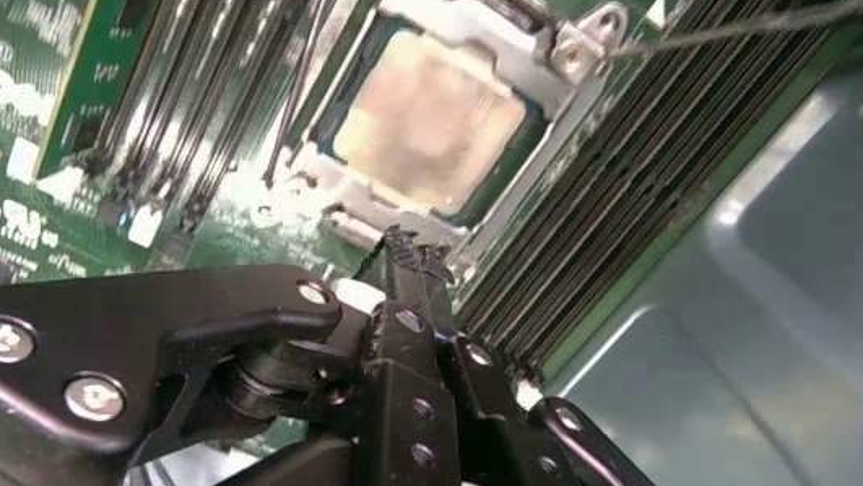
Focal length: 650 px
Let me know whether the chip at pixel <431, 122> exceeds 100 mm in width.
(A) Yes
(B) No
(B)
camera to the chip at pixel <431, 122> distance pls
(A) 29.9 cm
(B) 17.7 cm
(B)
